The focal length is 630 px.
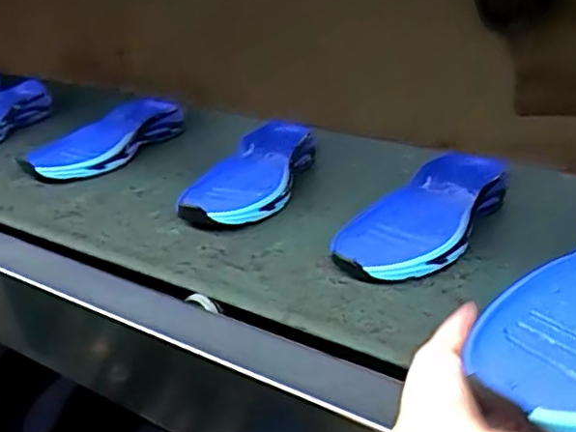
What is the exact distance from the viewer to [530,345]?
12.49 inches

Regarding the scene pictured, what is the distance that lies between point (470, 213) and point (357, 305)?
14.2 centimetres

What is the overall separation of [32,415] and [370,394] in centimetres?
78.6

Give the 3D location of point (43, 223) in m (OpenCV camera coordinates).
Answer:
(-0.230, 0.007, 0.590)

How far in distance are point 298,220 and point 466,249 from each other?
0.154m

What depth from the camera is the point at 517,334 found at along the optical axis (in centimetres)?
32.3

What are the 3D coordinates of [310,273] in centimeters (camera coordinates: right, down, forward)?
(1.8, 4.6, 50.1)

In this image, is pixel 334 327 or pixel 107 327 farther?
pixel 107 327

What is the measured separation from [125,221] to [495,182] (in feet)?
1.132

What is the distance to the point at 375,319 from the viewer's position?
446 mm

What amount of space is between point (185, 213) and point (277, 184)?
0.318 feet

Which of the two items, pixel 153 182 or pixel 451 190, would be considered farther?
pixel 153 182

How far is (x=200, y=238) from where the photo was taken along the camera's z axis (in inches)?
21.84

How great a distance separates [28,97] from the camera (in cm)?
87.1

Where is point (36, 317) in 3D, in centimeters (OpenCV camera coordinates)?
(-25.5, 10.3, 63.5)

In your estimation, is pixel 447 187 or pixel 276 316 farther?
pixel 447 187

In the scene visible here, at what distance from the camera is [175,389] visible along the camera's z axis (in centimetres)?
69.3

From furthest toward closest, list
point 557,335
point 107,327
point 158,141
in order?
1. point 158,141
2. point 107,327
3. point 557,335

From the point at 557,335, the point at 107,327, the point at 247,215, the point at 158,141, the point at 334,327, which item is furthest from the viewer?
the point at 158,141

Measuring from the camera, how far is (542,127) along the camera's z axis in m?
0.125

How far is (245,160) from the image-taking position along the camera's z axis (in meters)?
0.654

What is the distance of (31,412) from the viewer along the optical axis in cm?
98.2

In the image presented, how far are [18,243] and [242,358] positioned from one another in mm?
268
